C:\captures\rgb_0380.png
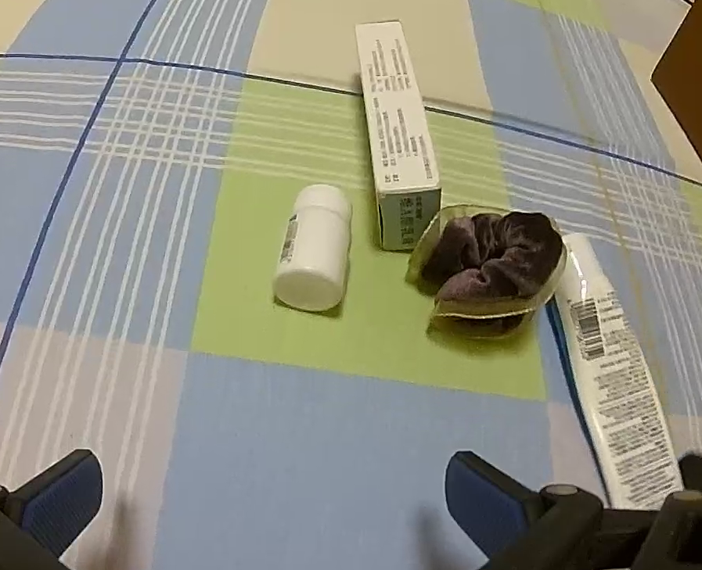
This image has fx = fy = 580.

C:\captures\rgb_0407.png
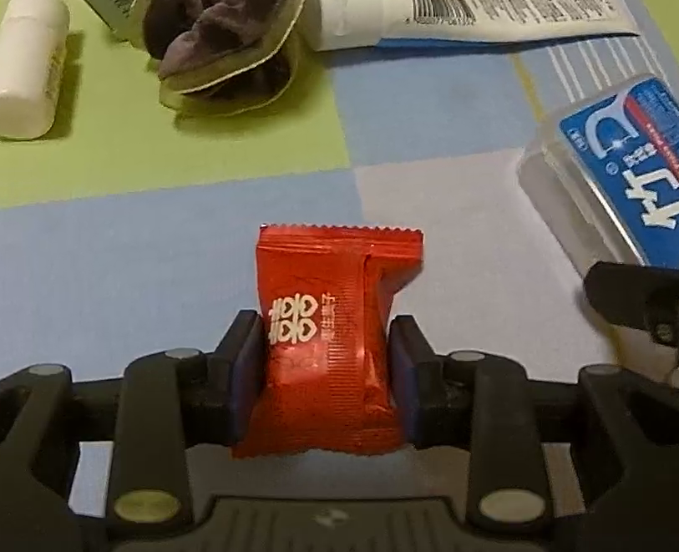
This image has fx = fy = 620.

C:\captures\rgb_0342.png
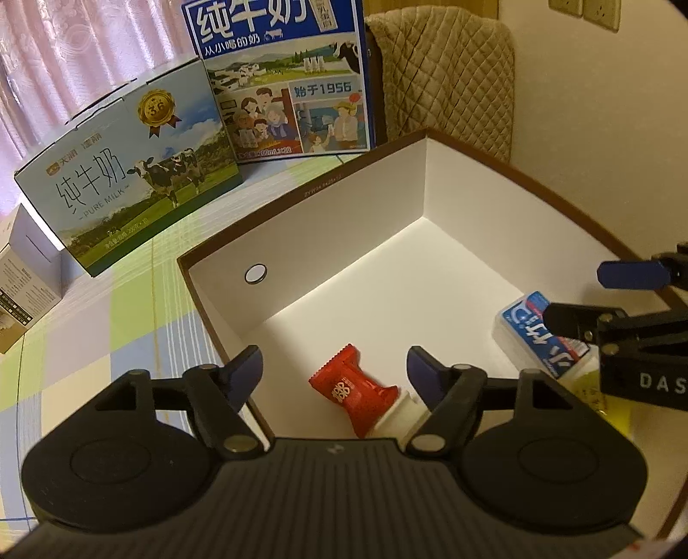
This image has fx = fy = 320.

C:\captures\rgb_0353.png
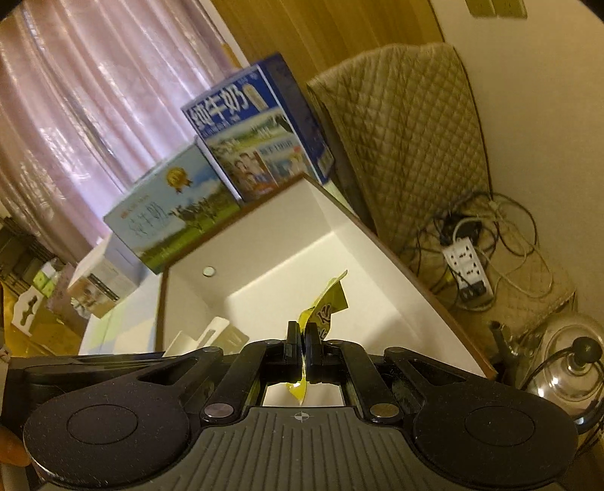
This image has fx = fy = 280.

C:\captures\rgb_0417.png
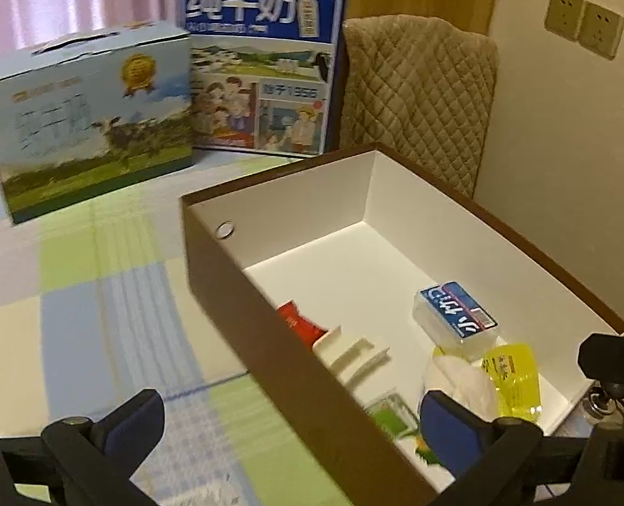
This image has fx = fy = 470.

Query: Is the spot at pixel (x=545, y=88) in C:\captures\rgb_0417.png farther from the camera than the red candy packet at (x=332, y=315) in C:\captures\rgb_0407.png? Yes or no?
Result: yes
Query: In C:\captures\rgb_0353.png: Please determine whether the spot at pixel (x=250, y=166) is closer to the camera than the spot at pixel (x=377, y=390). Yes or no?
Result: no
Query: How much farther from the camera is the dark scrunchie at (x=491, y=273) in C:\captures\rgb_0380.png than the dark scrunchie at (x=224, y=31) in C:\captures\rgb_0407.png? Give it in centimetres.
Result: 5.3
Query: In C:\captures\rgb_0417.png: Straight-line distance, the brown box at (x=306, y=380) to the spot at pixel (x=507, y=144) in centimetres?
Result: 85.2
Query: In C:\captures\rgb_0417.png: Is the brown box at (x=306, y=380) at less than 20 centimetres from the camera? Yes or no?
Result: no
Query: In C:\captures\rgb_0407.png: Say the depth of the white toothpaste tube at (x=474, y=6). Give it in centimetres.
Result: 20.2
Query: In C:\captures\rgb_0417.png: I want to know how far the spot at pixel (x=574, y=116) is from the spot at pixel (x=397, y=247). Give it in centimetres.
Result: 54.2
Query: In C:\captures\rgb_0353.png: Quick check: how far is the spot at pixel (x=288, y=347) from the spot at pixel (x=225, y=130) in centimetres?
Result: 53.3
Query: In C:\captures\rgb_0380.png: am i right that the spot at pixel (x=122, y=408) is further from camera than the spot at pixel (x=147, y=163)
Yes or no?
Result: no
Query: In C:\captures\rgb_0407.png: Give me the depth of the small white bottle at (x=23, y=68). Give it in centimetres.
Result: 17.0
